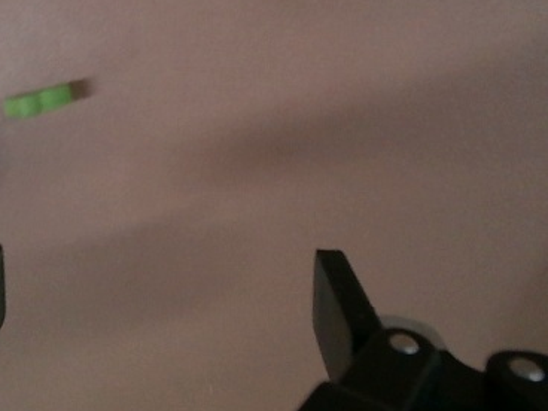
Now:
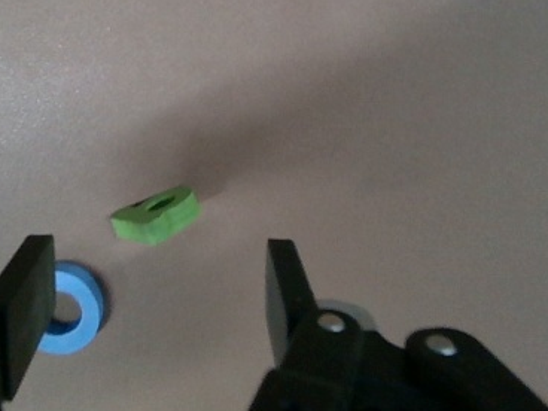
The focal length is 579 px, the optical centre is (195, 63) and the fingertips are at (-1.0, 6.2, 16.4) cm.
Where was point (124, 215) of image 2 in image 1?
[13, 97]
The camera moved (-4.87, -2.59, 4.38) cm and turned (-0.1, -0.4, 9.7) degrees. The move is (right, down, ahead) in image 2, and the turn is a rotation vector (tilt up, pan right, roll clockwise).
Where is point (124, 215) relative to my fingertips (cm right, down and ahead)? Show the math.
In image 1: (13, 97)
Lens distortion: small
With the camera's turn undone = (13, 97) rotated by (0.1, 0.4, -9.7) degrees = (26, 126)
Parallax in x = 26 - 124 = -98 px
Pixels from centre = 26 - 195 = -169 px
Depth = (focal length × move right - pixels from centre × move ahead) / parallax = (579 × (-4.87) - (-169) × 4.38) / (-98) = (-2819.73 - (-740.22)) / (-98) = -2079.51 / (-98) = 21.2 cm
Right of the camera = (x - centre x) × depth / focal length = (124 - 195) × 21.2 / 579 = -2.6 cm
Down from the camera = (y - centre y) × depth / focal length = (215 - 63) × 21.2 / 579 = 5.6 cm
Offset = (right, down, depth) - fingertips = (-2.6, 5.6, 21.2) - (-1.0, 6.2, 16.4) = (-1.6, -0.6, 4.8) cm
Between the fingers? no
